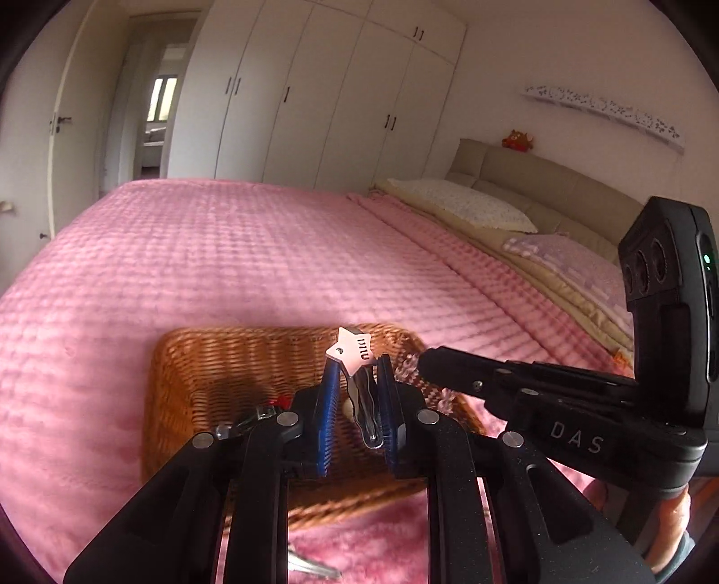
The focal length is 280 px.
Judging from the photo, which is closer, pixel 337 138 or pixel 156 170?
pixel 337 138

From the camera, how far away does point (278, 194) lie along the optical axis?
1047mm

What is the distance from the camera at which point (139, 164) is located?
256.5 cm

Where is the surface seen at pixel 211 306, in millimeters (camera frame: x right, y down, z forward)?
(-213, 13, 358)

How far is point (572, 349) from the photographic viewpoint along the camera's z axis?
54.8cm

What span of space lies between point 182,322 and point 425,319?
40.9 cm

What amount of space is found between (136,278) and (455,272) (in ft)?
2.63

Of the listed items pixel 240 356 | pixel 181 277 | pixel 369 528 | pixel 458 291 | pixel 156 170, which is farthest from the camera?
pixel 156 170

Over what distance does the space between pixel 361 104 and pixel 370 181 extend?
0.67 metres

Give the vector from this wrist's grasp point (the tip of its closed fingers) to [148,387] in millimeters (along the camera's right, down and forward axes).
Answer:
(-168, 37, 34)

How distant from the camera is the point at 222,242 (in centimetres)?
53.7

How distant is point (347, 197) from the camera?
4.377 feet

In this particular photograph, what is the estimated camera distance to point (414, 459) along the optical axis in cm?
6.6

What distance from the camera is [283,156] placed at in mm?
1755

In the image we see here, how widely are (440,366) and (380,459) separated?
146 mm

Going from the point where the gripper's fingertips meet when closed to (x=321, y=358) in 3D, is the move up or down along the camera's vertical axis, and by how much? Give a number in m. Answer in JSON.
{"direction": "down", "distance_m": 0.033}

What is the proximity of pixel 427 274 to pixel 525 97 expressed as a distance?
1.75 m

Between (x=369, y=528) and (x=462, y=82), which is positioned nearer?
(x=369, y=528)

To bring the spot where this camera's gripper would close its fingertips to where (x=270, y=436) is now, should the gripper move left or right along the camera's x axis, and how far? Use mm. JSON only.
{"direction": "left", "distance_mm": 26}

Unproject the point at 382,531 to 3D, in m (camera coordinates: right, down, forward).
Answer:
(0.019, 0.200, 0.172)

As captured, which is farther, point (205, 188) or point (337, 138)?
point (337, 138)

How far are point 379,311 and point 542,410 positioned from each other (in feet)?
1.36

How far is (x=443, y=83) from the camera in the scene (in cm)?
183.7

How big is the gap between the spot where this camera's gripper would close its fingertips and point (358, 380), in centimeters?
1.6

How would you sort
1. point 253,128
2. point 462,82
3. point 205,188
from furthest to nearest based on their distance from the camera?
point 462,82
point 253,128
point 205,188

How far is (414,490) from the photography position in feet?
0.54

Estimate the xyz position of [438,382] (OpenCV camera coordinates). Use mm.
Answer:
(42, 45, 137)
